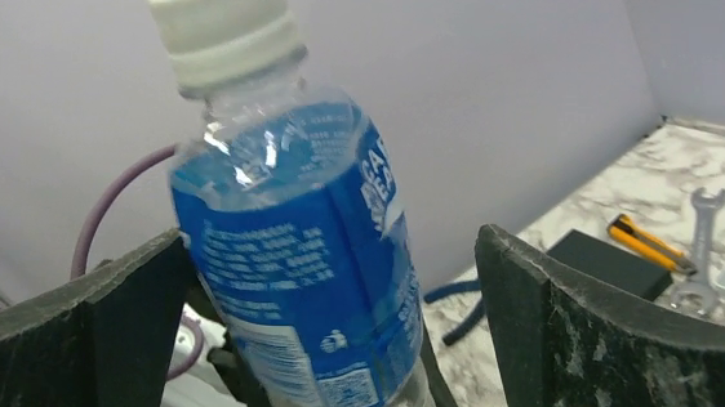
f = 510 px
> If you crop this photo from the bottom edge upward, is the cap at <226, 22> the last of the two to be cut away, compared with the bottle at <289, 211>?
Yes
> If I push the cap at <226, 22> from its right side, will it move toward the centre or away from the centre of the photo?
Away from the centre
